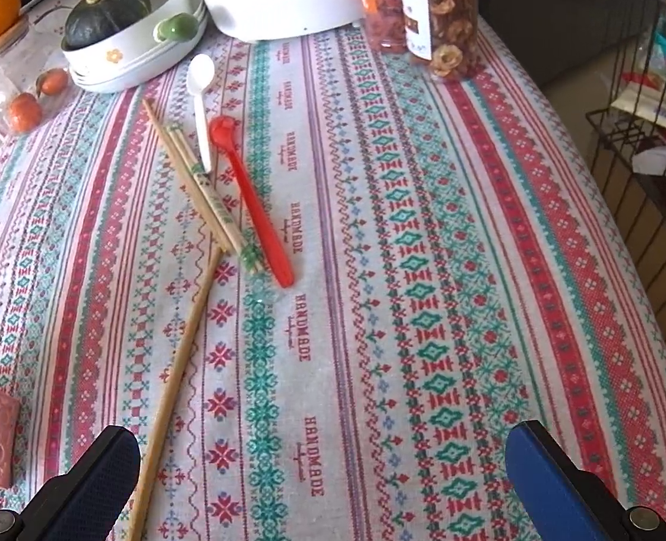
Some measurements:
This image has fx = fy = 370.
From where the camera stands, is pixel (214, 309) or pixel (601, 398) closer?
(1) pixel (214, 309)
(2) pixel (601, 398)
Answer: (2)
From where the camera stands, is pixel (493, 89) or pixel (589, 328) closer?
(1) pixel (493, 89)
(2) pixel (589, 328)
Answer: (2)
From where the camera stands, is pixel (166, 294) or pixel (241, 421) closer?
(1) pixel (241, 421)
(2) pixel (166, 294)
Answer: (1)
How much distance separates the camera from pixel (192, 489)?
(1) 9 cm
(2) 20 cm
Answer: (2)
How far from pixel (601, 398) is pixel (493, 89)?
(1) 17 cm
(2) 25 cm
(3) 11 cm
Answer: (2)
Measure pixel (192, 489) to pixel (241, 421), straight line.
(1) 35 cm
(2) 9 cm
(3) 5 cm
(4) 18 cm
Answer: (3)
